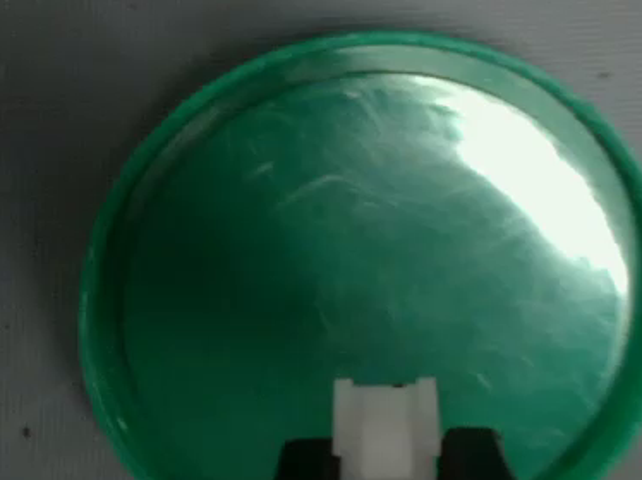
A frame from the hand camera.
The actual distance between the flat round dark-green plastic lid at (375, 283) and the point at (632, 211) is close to 4 centimetres.
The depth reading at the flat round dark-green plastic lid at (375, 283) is 15 centimetres.
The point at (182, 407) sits 16 centimetres from the camera.
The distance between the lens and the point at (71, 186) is 15 centimetres.
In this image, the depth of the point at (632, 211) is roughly 15 centimetres.
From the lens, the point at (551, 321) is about 16 centimetres away.
